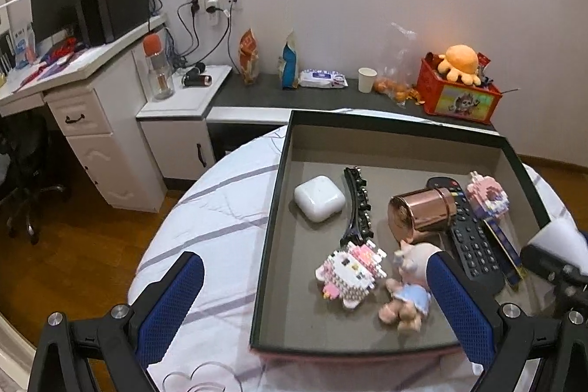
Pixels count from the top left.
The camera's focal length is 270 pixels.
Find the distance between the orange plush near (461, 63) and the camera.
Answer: 85.3 centimetres
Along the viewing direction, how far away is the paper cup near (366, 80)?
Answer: 101.3 centimetres
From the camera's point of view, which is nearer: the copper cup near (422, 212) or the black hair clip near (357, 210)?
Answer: the copper cup
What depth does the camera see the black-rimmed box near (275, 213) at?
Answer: 21.0 centimetres
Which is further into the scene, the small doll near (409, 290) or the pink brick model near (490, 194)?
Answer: the pink brick model
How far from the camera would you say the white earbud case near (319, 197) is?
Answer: 24.9 centimetres
